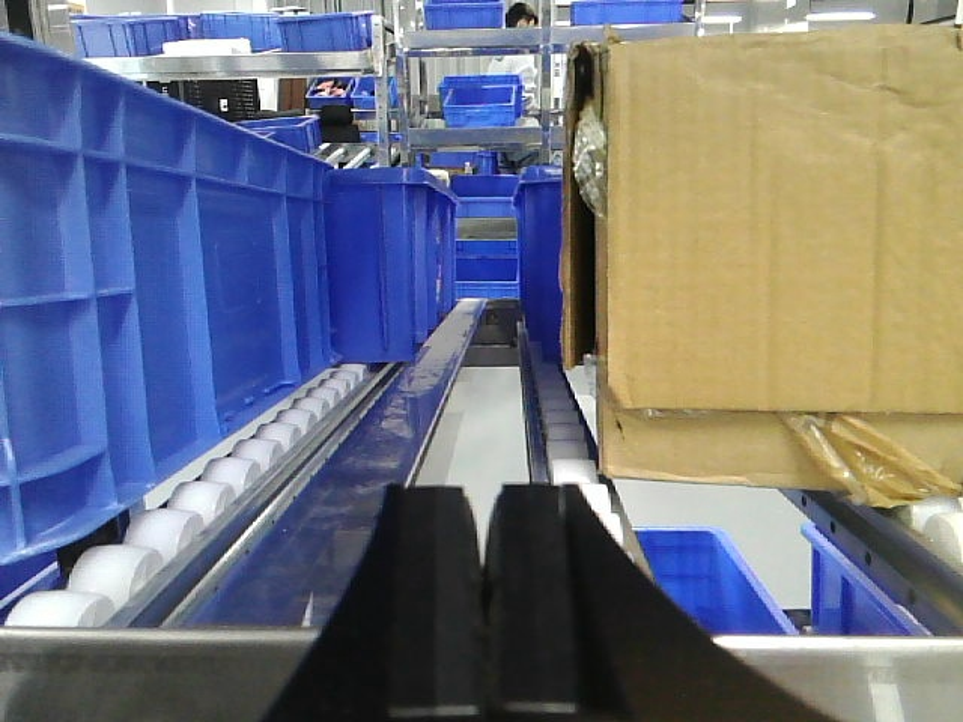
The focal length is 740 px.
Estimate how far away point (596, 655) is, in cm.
7.4
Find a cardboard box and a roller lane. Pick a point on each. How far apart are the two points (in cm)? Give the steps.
Cardboard box: at (768, 242), depth ≈ 31.4 cm
Roller lane: at (227, 498), depth ≈ 34.0 cm
Difference across the image ≈ 26.1 cm
Depth difference = 34.0 - 31.4 = 2.6 cm
Distance = √(difference across the image² + depth difference²) = √(26.1² + 2.6²) = 26.2 cm
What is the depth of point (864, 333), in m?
0.31
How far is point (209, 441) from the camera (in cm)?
36.2
